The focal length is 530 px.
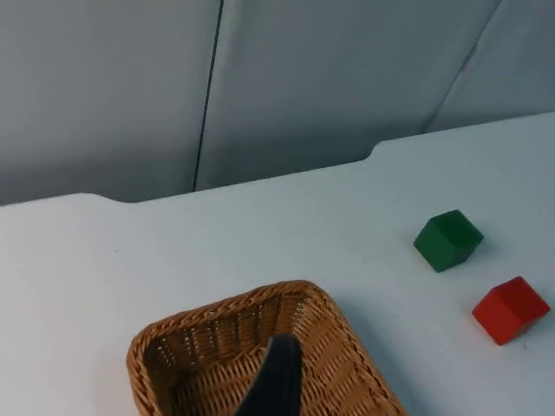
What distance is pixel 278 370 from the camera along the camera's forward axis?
0.095 meters

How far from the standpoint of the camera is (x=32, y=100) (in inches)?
22.74

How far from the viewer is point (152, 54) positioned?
1.936ft

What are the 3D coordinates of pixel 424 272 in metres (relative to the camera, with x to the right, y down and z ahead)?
(0.180, 0.069, 0.670)

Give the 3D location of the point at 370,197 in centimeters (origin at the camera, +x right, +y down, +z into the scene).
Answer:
(12.7, -2.9, 75.0)

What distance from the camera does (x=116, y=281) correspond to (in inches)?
22.94

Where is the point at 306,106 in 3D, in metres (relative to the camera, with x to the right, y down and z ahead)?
(0.036, -0.157, 0.750)

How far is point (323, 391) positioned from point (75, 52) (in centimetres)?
42.6

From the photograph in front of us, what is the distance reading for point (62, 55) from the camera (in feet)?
1.811

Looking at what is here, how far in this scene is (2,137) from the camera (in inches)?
23.48

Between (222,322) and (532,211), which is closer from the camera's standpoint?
(222,322)

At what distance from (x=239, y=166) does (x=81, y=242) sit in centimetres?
26.3

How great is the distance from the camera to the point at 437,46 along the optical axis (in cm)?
77.1

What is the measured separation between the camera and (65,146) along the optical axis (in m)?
0.640

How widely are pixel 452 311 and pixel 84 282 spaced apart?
1.378ft

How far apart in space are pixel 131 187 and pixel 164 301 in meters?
0.218

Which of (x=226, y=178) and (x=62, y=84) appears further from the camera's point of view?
(x=226, y=178)

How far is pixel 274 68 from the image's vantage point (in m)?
0.675

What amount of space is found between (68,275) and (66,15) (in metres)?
0.266

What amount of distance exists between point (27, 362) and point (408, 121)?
2.156ft

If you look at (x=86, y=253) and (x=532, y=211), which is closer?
(x=86, y=253)
